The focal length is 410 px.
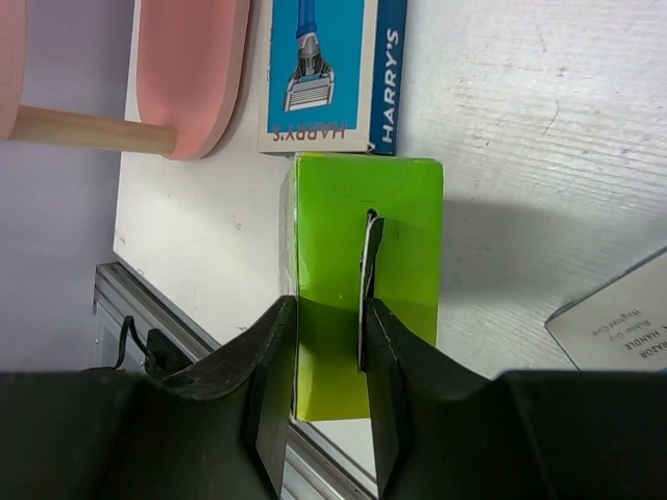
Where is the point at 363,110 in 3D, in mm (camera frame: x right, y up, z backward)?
(21, 92, -274)

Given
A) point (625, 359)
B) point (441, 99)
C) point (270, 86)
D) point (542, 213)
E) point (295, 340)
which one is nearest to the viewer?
point (295, 340)

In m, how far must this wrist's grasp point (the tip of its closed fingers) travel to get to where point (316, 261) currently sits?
0.016

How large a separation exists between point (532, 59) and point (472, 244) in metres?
0.113

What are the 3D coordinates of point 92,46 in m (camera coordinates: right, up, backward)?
(-0.321, 0.272, -0.544)

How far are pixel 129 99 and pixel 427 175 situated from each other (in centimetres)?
55.2

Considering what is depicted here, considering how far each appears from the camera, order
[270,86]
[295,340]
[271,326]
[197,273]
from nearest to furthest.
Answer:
[271,326] → [295,340] → [270,86] → [197,273]

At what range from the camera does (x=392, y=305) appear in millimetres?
151

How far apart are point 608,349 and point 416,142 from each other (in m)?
0.170

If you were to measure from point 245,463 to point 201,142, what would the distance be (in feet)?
1.271

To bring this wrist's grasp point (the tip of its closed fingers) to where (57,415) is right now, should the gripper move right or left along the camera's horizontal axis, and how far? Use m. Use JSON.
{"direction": "left", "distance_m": 0.018}

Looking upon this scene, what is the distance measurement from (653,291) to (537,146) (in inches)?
3.91

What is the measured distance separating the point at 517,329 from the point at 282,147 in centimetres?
21.3

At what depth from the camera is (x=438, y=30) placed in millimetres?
270

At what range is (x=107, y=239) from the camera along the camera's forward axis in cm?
65.1

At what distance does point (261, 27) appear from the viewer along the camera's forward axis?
378mm

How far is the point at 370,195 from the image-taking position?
14.6cm

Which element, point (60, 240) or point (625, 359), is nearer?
point (625, 359)

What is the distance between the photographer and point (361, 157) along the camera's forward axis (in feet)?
0.475

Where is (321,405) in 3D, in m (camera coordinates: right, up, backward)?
(-0.004, -0.057, -0.148)

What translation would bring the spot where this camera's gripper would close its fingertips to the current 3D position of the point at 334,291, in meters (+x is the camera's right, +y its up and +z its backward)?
(0.004, 0.004, 0.005)

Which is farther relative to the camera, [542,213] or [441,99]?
[441,99]

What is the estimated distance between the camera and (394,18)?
272mm

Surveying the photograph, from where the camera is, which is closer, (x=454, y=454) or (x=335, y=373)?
(x=454, y=454)

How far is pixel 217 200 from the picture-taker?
0.446 metres

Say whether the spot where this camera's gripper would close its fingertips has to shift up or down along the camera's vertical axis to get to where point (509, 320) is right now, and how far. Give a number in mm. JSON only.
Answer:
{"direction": "down", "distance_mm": 26}

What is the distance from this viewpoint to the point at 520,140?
0.241 metres
